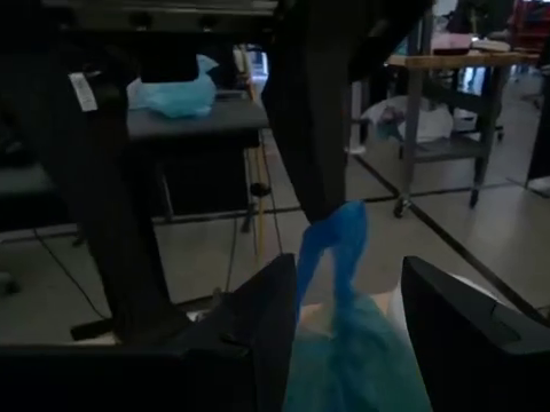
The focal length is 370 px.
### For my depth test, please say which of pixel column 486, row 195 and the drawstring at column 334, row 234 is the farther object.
pixel column 486, row 195

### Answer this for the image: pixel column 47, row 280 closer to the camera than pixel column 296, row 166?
no

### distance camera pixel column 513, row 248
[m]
1.97

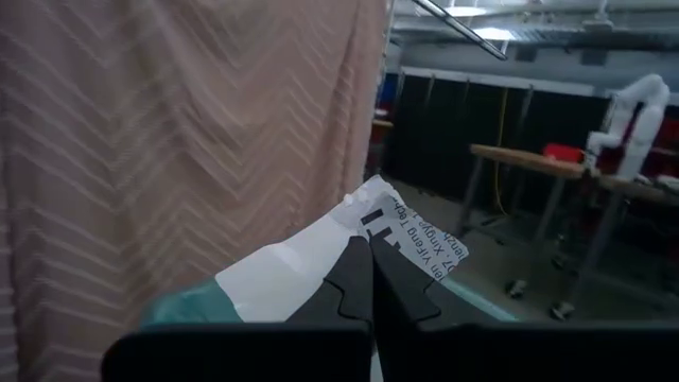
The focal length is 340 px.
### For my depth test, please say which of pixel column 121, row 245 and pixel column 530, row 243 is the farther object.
pixel column 530, row 243

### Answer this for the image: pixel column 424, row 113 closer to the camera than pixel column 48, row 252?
no

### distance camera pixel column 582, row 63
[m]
4.10

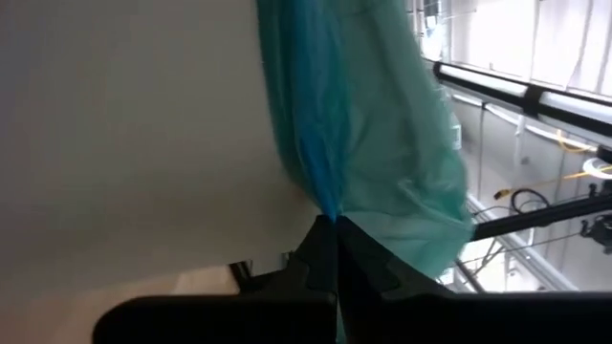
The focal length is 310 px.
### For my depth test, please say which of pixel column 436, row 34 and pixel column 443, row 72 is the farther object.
pixel column 436, row 34

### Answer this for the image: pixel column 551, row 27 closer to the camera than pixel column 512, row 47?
yes

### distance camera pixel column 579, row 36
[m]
2.31

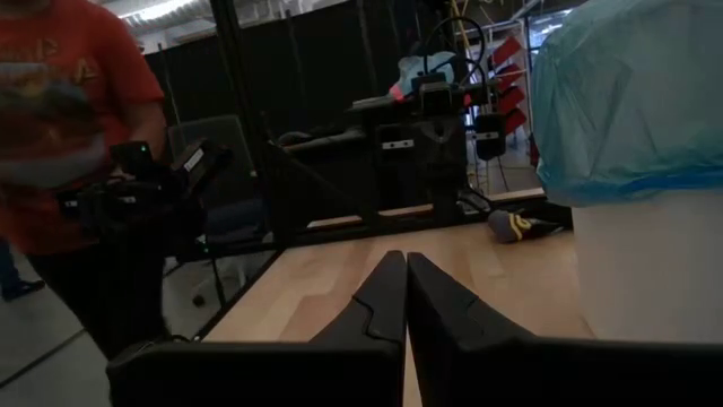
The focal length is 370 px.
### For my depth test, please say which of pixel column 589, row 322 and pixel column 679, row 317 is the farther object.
pixel column 589, row 322

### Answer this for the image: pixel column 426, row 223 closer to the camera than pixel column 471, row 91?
no

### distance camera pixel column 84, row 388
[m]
1.72

